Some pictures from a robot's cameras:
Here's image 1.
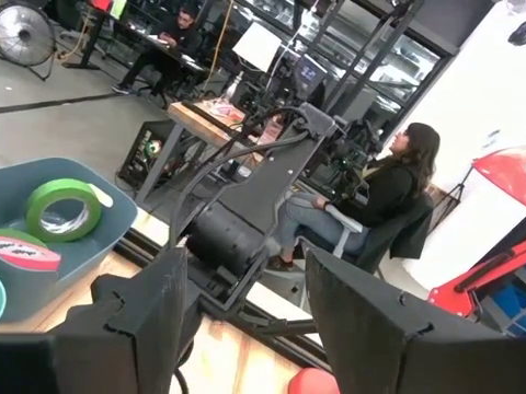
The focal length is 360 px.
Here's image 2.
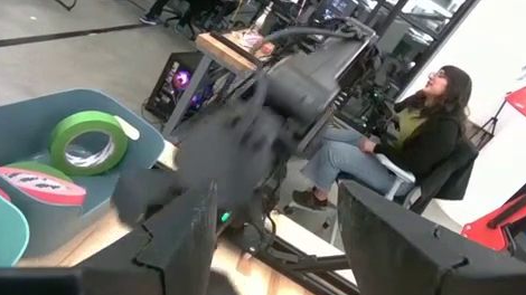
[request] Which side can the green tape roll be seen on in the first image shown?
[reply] left
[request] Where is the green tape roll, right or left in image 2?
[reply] left
